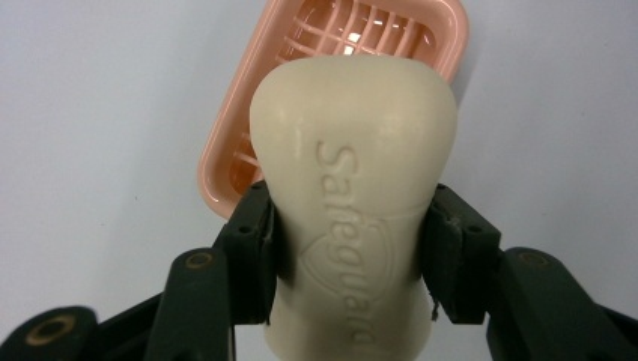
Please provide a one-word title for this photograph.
Soap
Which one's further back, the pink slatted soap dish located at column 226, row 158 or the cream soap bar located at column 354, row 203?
pink slatted soap dish
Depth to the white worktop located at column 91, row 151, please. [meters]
0.202
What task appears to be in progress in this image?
Gripping and moving a bar
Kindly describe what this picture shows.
A black two-fingered gripper holds a cream bar of soap embossed with the word "Safeguard" above a pink slatted dish on a white surface.
